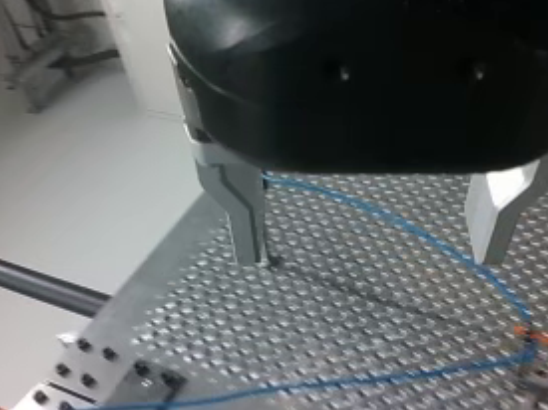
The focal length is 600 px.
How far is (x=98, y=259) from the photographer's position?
1.71 m

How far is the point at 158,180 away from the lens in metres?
1.92

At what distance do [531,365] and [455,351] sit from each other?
16.3 centimetres

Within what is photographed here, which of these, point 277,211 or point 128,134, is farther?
point 128,134

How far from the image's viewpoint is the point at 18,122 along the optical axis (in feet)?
7.57

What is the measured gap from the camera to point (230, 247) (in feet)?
2.18

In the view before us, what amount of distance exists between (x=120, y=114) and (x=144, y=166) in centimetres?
35.1

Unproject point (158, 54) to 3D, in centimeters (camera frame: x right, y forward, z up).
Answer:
(-36.6, 197.0, 47.9)

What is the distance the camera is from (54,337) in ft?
5.05

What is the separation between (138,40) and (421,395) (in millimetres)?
1705

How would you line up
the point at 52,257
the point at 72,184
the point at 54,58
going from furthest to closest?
1. the point at 54,58
2. the point at 72,184
3. the point at 52,257

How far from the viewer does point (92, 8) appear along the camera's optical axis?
228.8cm

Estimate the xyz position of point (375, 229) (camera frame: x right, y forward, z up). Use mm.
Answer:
(111, 653, -27)

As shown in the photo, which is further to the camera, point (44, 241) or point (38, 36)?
point (38, 36)

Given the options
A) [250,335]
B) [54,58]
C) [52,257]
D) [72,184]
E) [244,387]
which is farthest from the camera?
[54,58]

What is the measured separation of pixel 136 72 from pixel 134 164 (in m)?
0.32

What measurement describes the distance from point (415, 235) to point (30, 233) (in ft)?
4.84

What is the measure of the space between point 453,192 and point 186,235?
12.08 inches

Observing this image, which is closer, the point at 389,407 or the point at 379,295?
the point at 389,407

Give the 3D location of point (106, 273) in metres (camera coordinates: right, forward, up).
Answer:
(-0.448, 1.671, -0.185)

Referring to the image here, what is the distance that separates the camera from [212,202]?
73.0 centimetres

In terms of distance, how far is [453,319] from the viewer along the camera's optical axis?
0.55 meters

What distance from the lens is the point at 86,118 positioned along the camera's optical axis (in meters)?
2.26
